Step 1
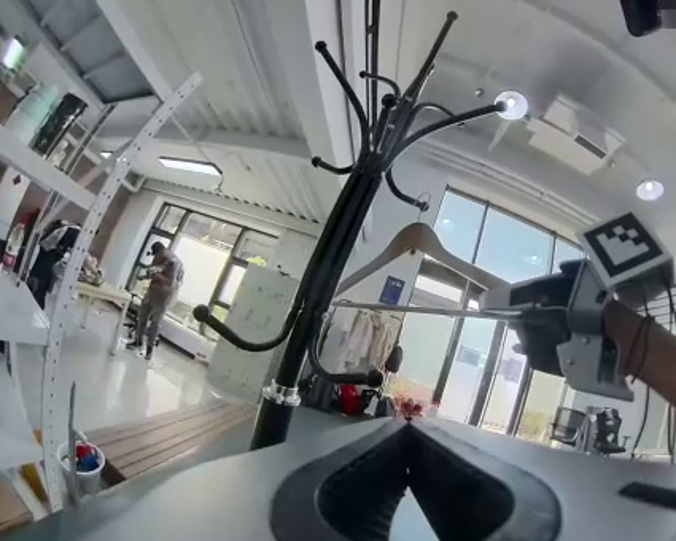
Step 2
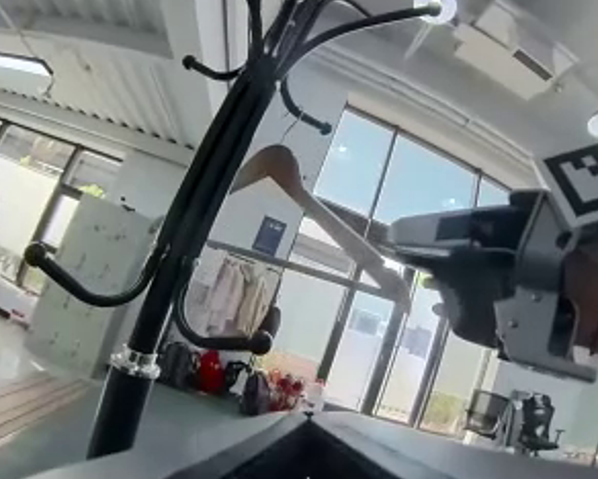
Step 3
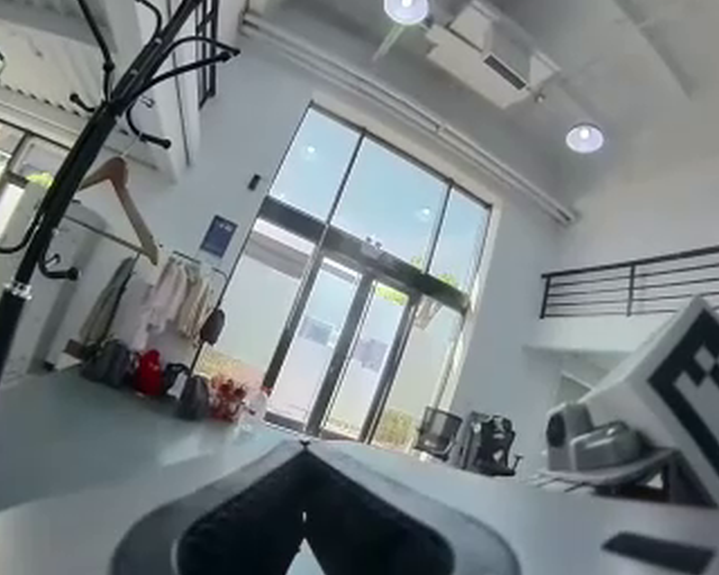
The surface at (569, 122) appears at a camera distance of 4.90 m.
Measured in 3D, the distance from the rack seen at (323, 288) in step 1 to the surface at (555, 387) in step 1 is 5.08 m.
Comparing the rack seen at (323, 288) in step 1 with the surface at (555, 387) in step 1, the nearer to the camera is the rack seen at (323, 288) in step 1.
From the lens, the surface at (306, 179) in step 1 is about 3.07 m away.
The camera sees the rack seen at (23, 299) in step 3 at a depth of 0.43 m.
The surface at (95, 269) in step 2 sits 3.00 m from the camera.
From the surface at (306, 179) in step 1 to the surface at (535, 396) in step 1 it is 5.11 m.
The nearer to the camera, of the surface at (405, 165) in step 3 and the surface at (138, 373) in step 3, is the surface at (138, 373) in step 3.
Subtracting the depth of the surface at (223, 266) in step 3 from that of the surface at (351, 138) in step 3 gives 0.98 m.
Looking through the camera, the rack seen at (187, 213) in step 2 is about 0.32 m away.
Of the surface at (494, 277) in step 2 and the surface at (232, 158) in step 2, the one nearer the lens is the surface at (494, 277) in step 2.
